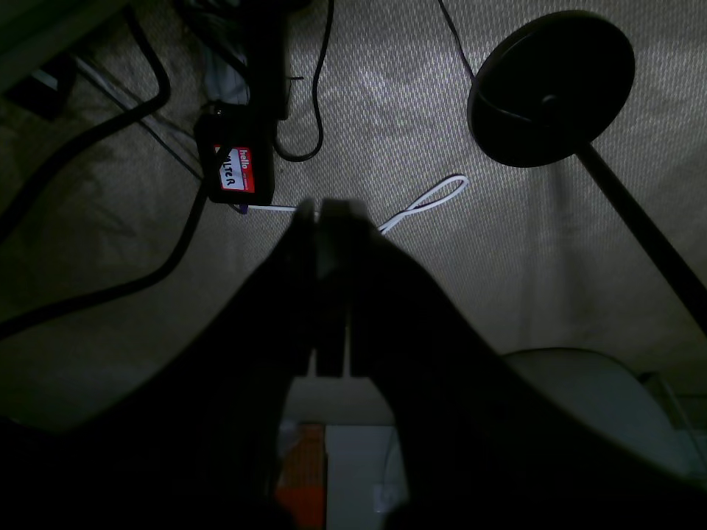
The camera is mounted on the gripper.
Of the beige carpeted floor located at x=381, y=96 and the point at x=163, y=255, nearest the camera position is the beige carpeted floor located at x=381, y=96.
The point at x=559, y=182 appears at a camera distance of 71.0 centimetres.
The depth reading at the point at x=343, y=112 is 61.7 centimetres.
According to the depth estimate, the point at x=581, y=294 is 92.4 centimetres from the camera.
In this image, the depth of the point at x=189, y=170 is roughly 63.6 centimetres.
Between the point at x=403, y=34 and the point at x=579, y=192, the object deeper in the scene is the point at x=579, y=192.
